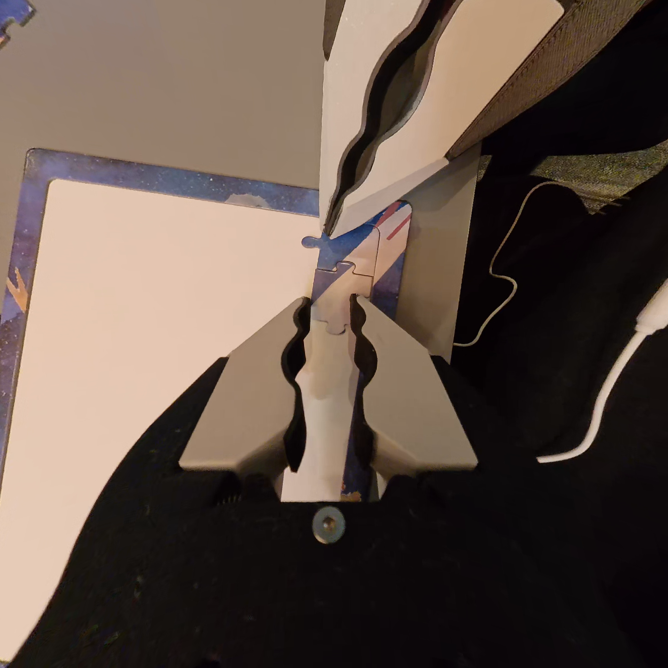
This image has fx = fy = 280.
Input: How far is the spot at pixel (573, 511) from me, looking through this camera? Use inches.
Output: The camera is 4.7in from the spot at pixel (573, 511).
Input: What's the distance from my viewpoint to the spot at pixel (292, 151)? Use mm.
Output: It's roughly 154mm from the lens.
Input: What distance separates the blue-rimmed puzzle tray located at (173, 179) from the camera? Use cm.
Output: Around 15.5cm.
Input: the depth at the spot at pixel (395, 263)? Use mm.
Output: Its depth is about 152mm.
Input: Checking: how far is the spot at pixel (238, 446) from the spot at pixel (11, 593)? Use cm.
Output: That's roughly 21.7cm.
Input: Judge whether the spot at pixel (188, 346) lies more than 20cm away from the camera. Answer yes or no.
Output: No.
